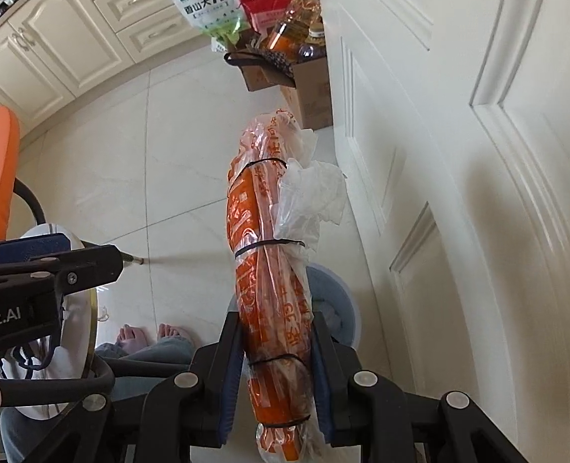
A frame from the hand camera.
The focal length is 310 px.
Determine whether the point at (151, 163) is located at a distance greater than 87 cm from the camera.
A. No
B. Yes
B
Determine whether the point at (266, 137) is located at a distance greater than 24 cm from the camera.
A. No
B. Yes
A
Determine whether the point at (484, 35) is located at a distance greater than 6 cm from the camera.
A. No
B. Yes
B
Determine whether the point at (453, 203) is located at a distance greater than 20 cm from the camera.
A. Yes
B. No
A
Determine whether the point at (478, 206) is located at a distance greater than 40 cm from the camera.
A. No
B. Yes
A
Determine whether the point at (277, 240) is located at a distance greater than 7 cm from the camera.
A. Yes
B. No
A
